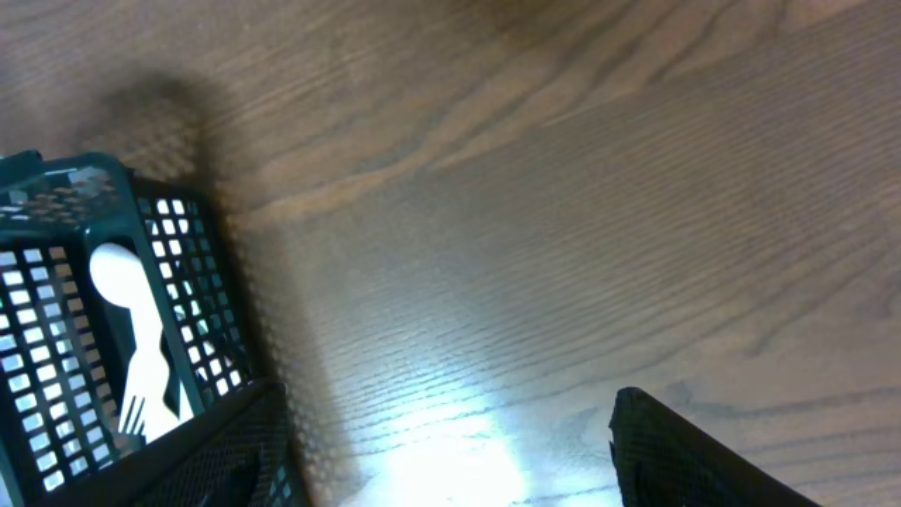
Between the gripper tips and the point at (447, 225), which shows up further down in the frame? the gripper tips
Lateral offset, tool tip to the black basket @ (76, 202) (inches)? left: 8.8 in
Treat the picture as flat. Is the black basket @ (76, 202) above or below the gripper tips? above
